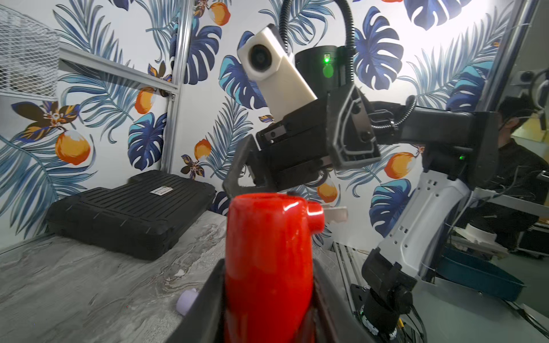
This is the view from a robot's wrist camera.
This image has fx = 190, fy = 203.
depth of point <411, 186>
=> 64.6 centimeters
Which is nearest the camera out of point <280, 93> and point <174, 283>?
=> point <280, 93>
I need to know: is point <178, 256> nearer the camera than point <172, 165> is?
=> yes
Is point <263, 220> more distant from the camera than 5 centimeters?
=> yes
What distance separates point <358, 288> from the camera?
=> 51.3 centimeters
